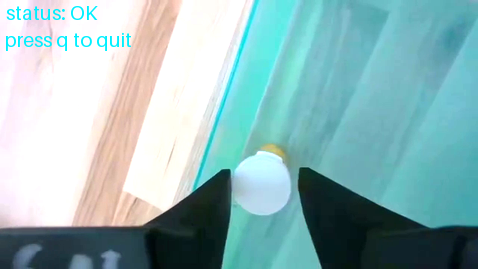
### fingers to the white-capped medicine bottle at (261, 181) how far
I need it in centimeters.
0.4 centimeters

